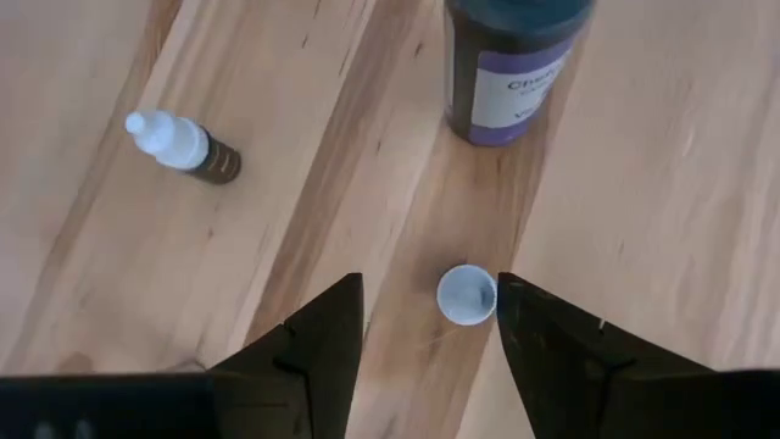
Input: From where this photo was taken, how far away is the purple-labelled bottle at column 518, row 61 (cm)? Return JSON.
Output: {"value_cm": 9.3}
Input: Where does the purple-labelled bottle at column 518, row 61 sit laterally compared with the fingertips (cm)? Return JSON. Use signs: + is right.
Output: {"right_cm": 1.8}
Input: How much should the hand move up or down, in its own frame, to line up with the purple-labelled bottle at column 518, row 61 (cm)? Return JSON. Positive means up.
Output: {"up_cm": 5.8}
